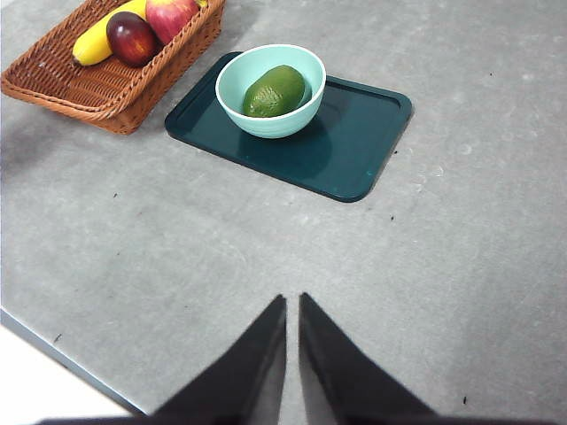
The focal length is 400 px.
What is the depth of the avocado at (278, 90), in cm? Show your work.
Real size ≈ 7.4 cm
Edges: (243, 105), (304, 80)
Apparent size = √((304 - 243)² + (105 - 80)²) = 66 px
Depth = focal length · real size / apparent size = 400 · 7.4 / 66 = 44.8 cm
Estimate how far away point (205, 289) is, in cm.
37.1
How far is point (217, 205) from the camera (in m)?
0.42
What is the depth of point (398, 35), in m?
0.54
